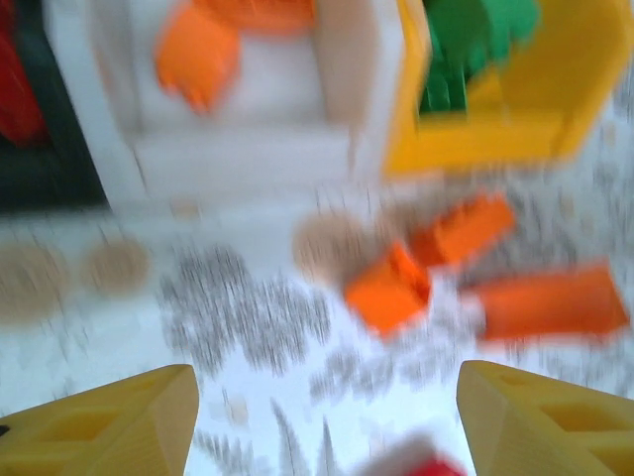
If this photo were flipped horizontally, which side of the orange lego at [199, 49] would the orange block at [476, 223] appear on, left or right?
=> left
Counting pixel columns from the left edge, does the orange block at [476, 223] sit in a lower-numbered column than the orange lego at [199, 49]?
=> no
